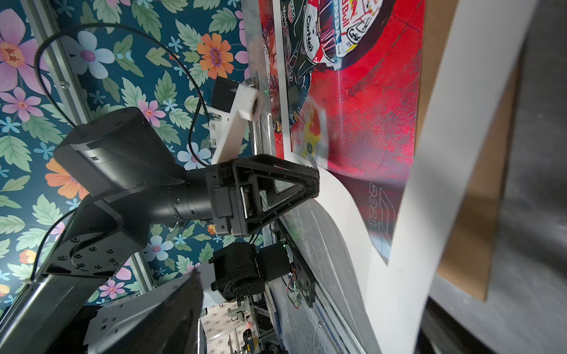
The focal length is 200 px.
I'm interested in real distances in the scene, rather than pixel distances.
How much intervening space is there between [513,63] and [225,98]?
8.33 inches

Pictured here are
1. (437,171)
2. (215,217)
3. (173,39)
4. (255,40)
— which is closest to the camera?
(437,171)

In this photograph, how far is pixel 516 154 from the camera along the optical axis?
3.35 inches

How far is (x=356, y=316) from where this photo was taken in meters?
0.237

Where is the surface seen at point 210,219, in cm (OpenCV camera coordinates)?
(-9.9, 5.2, 22.8)

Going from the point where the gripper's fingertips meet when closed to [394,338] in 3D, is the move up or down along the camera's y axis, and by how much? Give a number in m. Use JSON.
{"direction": "down", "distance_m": 0.092}

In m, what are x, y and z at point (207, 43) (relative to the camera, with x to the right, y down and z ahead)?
(-0.237, -0.318, 0.528)

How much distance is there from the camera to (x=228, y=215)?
0.187 m

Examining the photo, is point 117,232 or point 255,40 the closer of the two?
point 117,232

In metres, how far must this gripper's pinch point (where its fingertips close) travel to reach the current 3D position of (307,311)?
0.363

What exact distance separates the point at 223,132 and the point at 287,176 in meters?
0.086

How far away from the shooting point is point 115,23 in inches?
17.63

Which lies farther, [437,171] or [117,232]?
[117,232]

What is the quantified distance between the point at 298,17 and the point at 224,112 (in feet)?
0.438

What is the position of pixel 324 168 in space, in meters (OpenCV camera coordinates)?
(0.033, -0.003, 0.237)

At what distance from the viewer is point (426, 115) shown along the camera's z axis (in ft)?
0.383

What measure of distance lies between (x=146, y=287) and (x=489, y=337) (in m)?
0.808

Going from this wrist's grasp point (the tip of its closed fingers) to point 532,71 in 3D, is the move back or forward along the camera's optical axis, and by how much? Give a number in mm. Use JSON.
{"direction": "back", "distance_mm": 17}

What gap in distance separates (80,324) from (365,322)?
0.405 metres

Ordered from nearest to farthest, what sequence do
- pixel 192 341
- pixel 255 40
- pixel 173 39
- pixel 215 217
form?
pixel 192 341 < pixel 215 217 < pixel 255 40 < pixel 173 39

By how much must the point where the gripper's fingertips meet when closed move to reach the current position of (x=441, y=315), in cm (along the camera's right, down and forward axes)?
(5.2, -0.3, -2.4)

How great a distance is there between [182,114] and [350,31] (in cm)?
53.5

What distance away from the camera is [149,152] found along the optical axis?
7.61 inches

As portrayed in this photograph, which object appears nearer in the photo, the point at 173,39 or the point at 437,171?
the point at 437,171

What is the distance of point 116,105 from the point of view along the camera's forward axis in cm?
49.1

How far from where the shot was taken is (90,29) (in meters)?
0.437

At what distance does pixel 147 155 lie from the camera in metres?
0.190
